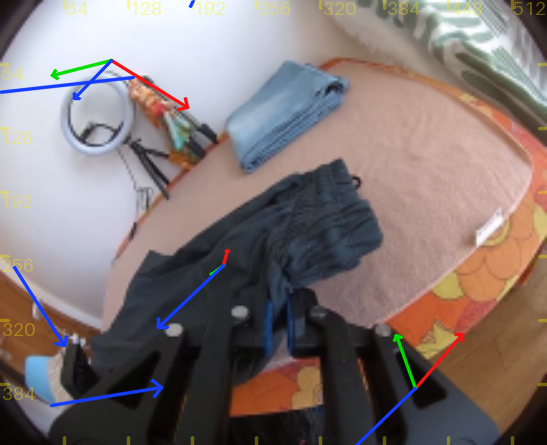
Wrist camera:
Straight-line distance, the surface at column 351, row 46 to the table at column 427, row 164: 22.7 inches.
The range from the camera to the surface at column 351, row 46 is 18.8 inches.
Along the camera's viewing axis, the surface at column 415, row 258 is 5.9 inches out.
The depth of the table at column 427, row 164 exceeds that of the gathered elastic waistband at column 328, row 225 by 2.6 inches.
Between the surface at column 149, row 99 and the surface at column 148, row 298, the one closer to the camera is the surface at column 148, row 298.
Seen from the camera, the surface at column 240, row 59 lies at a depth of 18.3 inches.
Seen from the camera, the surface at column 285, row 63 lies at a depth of 17.2 inches.
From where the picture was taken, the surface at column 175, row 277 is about 11.9 inches away.
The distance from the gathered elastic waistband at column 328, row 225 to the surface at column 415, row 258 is 4.0 inches.
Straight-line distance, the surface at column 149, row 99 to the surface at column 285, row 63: 14.0 inches.
